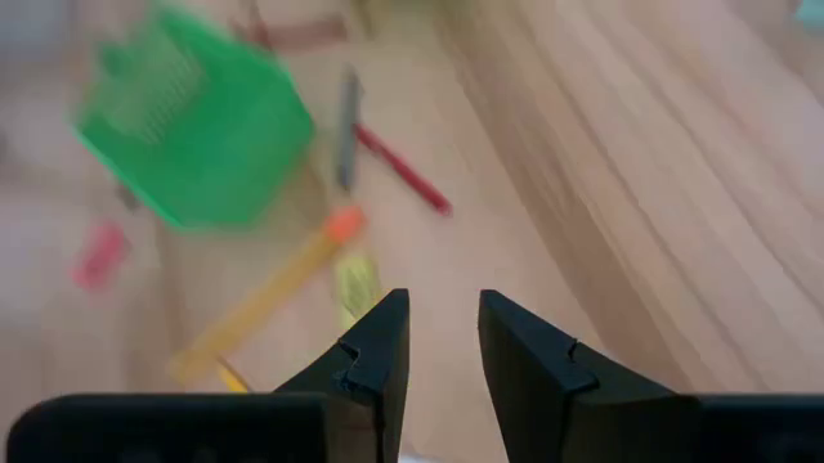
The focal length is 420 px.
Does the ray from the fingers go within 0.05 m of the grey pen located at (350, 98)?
no
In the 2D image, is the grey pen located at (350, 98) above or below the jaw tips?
above
